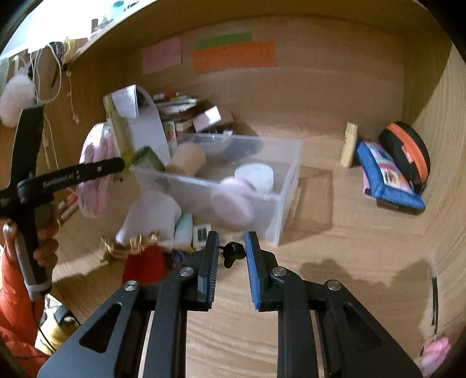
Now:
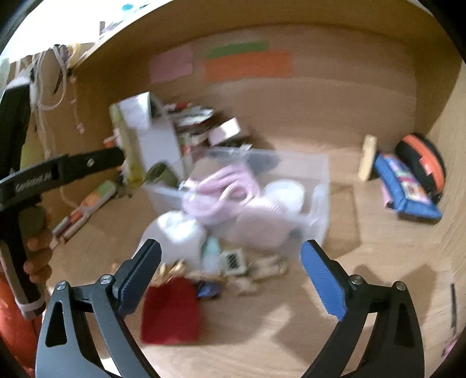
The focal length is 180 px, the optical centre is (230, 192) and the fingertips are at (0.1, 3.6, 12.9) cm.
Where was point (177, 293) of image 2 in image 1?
[149, 259]
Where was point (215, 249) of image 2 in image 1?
[188, 223]
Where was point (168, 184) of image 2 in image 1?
[152, 167]
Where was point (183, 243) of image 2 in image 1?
[160, 218]
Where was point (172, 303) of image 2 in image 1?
[144, 267]
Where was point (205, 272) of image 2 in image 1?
[176, 243]
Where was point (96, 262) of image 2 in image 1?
[88, 239]
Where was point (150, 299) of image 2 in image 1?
[127, 264]
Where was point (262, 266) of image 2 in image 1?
[228, 240]
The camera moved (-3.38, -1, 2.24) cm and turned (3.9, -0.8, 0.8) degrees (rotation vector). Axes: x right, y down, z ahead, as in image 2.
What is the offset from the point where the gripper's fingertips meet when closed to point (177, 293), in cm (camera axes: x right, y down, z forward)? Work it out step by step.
Match in image 1: (149, 259)
Lens distortion: too large to triangulate
Depth by eye ≈ 14.5 cm
Right of the camera ≈ -5.0 cm
Down from the camera ≈ 9.5 cm
Offset = (right, down, depth) − fingertips = (-5.0, 9.5, 14.5) − (0.1, 3.6, 12.9) = (-5.1, 5.9, 1.6) cm
Is that point where the fingertips would close? no
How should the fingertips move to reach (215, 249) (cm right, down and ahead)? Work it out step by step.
Match in image 1: (188, 223)
Lens distortion: small
Corrected for the turn = (188, 223) rotated by (-3.9, 0.8, -0.8) degrees = (191, 236)
Shift in x = 191 − 215 = -24 px
Pixels from centre = 191 − 230 = -39 px
Depth = (focal length × move right − pixels from centre × move ahead) / shift = (180 × (-3.38) − (-39) × 2.24) / (-24) = (-608.4 − (-87.36)) / (-24) = -521.04 / (-24) = 21.7 cm
Right of the camera ≈ -1.9 cm
Down from the camera ≈ 7.0 cm
Offset = (right, down, depth) − fingertips = (-1.9, 7.0, 21.7) − (0.1, 3.6, 12.9) = (-2.0, 3.4, 8.8) cm
Is that point where the fingertips would close? no
